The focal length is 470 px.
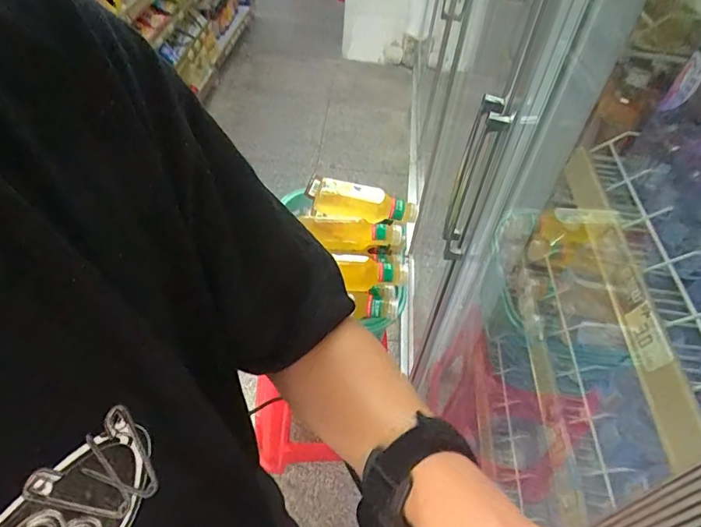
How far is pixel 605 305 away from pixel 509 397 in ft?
1.155

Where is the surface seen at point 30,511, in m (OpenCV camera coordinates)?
(-0.123, 0.095, 0.182)

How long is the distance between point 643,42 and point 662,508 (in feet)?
1.987

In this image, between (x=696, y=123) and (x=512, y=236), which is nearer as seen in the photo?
(x=696, y=123)

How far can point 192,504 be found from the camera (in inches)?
10.37

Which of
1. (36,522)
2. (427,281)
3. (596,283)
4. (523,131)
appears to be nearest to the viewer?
(36,522)

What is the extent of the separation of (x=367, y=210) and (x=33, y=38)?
0.773 m

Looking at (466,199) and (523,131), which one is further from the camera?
(466,199)

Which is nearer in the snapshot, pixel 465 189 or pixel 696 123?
pixel 696 123

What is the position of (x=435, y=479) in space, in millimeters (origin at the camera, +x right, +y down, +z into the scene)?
(43, 109, 239)

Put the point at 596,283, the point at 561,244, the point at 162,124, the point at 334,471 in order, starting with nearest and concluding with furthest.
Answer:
1. the point at 162,124
2. the point at 596,283
3. the point at 561,244
4. the point at 334,471

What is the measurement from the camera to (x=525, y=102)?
71.2cm

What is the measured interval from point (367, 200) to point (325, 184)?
0.096 metres

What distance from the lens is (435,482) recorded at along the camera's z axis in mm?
238

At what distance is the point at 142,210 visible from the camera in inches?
8.73

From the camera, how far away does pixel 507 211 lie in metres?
1.020

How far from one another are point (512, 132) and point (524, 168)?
11.5 cm

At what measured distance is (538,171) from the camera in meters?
0.837

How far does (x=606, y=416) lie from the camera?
26.80 inches

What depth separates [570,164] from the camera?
2.567ft

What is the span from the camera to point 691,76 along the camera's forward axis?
0.551 meters

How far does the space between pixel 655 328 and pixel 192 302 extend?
1.559 feet

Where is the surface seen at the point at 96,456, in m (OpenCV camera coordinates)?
(-0.108, 0.082, 0.203)
